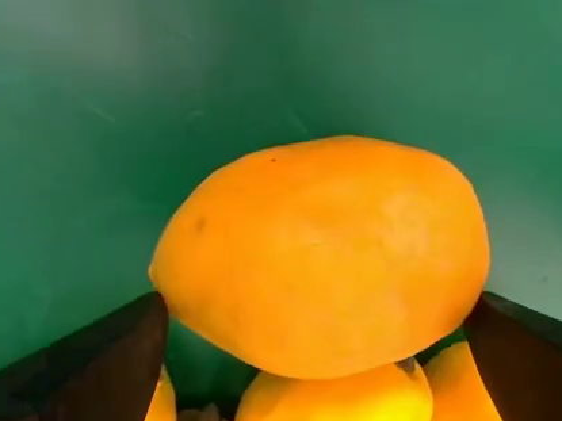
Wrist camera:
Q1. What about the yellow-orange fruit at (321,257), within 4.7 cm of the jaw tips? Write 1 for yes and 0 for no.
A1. 1

